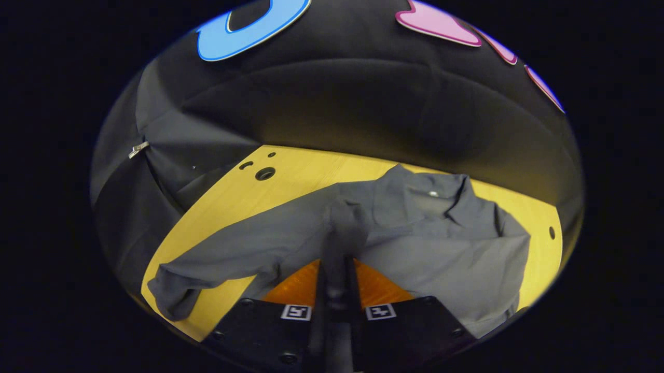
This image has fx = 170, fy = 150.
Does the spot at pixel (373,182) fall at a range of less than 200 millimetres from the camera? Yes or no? No
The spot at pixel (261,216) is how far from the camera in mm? ~268 millimetres
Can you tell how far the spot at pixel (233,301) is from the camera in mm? ~156 millimetres
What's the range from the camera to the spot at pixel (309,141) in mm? ~400 millimetres
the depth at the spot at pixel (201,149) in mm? ~475 millimetres
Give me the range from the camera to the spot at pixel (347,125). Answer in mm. ~305 millimetres
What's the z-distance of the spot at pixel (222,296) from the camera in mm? ~159 millimetres
